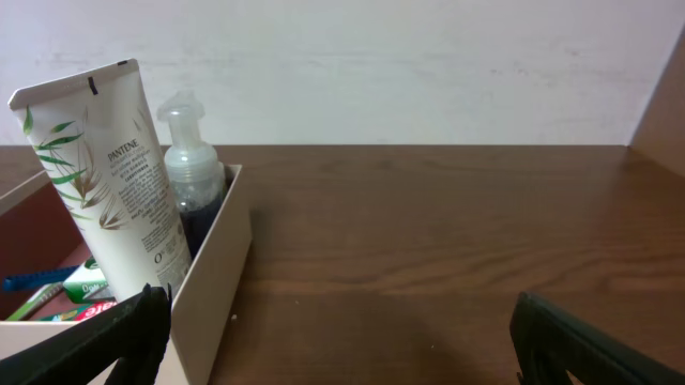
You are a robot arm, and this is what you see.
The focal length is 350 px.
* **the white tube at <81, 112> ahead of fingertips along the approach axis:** 9 centimeters
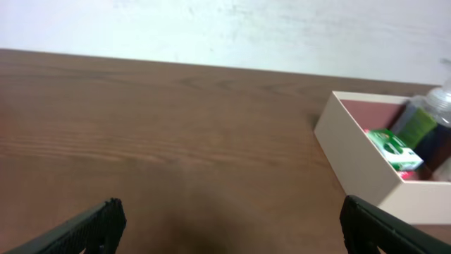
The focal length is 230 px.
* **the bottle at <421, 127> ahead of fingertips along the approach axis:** 26 centimeters
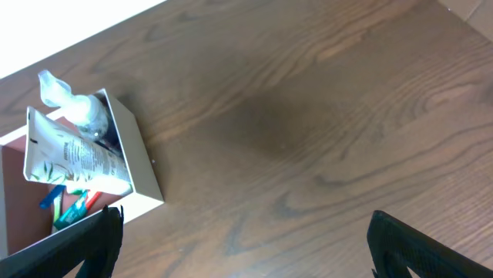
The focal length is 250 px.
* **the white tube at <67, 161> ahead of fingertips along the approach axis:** 16 centimeters
